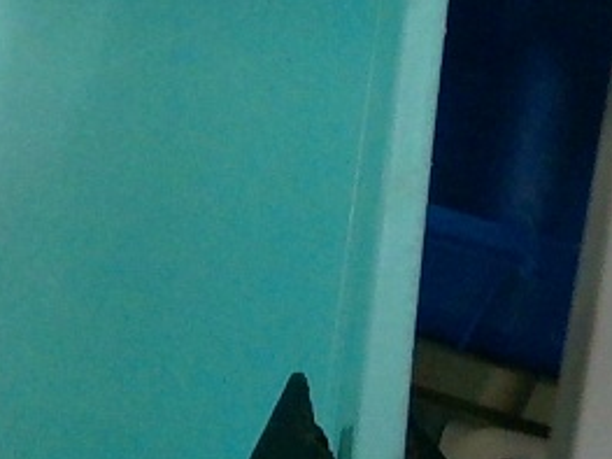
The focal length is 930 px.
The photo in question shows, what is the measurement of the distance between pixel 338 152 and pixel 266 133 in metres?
0.015

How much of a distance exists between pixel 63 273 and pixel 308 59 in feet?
0.218

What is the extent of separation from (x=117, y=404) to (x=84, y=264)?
0.028 meters

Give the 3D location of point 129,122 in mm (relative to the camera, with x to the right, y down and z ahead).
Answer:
(-37, -22, 191)

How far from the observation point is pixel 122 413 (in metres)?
0.173

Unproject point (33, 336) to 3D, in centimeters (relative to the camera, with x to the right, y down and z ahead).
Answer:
(-5.2, 2.1, 17.7)

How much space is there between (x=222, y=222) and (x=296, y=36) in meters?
0.044

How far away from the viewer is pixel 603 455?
0.933ft

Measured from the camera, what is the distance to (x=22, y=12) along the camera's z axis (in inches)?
7.82

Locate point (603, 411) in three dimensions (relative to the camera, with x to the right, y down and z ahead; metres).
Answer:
(0.090, 0.055, 0.291)

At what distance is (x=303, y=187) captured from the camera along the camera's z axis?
186 mm

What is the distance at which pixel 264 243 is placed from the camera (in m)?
0.182

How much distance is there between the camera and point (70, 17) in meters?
0.198

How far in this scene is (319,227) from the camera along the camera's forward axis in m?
0.183

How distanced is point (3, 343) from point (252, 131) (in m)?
0.064

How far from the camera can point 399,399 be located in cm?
8.3

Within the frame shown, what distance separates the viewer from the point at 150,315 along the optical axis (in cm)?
17.8

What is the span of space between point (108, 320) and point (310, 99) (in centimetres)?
6.0
